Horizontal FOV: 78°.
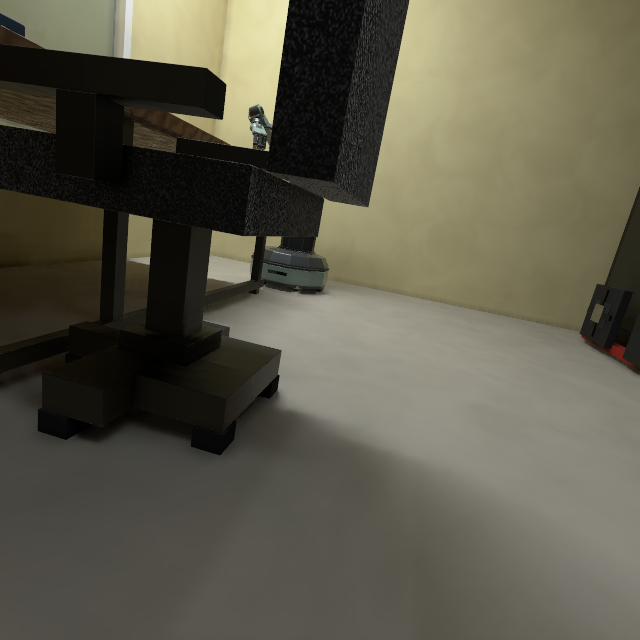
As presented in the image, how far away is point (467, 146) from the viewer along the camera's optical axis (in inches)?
127.34

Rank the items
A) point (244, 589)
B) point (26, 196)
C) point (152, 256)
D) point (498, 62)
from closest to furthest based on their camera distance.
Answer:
point (244, 589)
point (152, 256)
point (26, 196)
point (498, 62)

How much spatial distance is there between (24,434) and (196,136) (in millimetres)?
1116

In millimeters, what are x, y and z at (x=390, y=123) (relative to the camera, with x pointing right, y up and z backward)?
(600, 1671, -3327)

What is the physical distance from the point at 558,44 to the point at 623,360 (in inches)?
94.75

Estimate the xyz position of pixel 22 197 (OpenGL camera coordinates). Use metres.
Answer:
(-1.546, 0.637, -2.034)

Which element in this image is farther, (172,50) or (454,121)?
(454,121)

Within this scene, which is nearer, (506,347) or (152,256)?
(152,256)

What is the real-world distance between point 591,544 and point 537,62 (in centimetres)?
350.0

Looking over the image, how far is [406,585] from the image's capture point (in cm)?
59.9

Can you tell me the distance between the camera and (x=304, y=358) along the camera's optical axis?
4.903 ft

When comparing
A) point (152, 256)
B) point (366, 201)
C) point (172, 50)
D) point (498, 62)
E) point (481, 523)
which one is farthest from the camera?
point (498, 62)

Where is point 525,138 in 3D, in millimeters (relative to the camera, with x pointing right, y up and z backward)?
(1645, 1453, -3132)

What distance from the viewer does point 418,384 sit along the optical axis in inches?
56.69

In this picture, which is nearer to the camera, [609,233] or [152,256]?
[152,256]

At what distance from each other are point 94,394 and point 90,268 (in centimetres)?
191.9

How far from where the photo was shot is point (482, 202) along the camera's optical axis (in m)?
3.293

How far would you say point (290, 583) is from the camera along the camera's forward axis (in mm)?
568

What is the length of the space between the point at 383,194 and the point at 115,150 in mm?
3084

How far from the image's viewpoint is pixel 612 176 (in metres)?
3.055

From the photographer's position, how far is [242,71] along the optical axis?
3509 millimetres

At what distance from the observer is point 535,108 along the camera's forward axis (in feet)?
10.095

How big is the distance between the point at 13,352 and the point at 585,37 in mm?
4008
